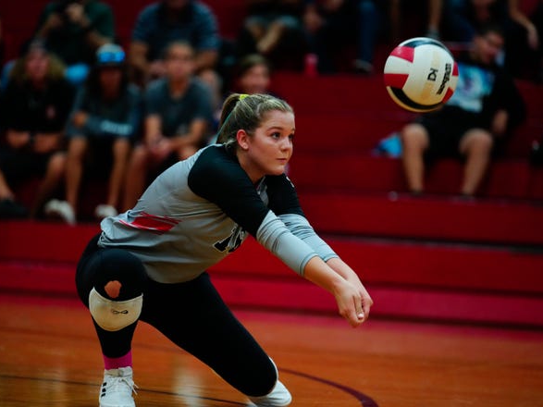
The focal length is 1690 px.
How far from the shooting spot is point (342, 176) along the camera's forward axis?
1347cm

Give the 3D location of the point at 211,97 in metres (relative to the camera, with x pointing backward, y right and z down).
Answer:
(-13.13, -0.47, -0.82)

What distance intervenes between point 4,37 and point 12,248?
512 cm

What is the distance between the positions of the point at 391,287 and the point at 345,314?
6.45 m

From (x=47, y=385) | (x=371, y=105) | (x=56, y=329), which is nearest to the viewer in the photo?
(x=47, y=385)

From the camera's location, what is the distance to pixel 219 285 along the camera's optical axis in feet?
38.6

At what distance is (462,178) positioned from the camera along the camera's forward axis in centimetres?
1302

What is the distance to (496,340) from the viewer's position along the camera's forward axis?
10.4 meters

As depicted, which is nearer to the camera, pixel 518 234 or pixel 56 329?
pixel 56 329

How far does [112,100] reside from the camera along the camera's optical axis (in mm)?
13298

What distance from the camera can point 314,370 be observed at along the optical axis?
8.22m

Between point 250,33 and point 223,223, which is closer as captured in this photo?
point 223,223

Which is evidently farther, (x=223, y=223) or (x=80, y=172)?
(x=80, y=172)

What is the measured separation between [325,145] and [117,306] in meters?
8.43

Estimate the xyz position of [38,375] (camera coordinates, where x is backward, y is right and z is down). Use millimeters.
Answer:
(-7319, -1012, 745)

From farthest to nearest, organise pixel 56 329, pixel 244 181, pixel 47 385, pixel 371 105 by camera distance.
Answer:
pixel 371 105, pixel 56 329, pixel 47 385, pixel 244 181

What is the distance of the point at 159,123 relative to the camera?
13.0 m

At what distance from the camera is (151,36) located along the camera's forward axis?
15.0 m

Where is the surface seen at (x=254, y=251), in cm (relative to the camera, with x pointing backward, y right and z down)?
(-1184, -12, 33)

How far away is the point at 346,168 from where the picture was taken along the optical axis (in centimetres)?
1346

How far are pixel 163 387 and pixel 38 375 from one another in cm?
58

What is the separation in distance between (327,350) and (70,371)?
7.11 feet

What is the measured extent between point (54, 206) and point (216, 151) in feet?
22.2
